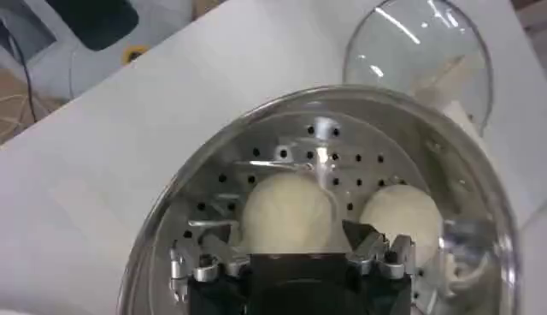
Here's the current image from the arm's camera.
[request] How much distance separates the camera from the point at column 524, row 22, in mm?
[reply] 541 mm
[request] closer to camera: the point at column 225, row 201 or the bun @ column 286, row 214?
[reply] the bun @ column 286, row 214
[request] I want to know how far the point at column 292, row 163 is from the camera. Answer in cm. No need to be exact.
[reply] 25 cm
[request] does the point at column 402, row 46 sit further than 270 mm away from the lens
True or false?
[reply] true
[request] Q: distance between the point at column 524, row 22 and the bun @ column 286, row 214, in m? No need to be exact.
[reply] 0.66 m
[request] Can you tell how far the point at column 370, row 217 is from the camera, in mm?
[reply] 250 mm
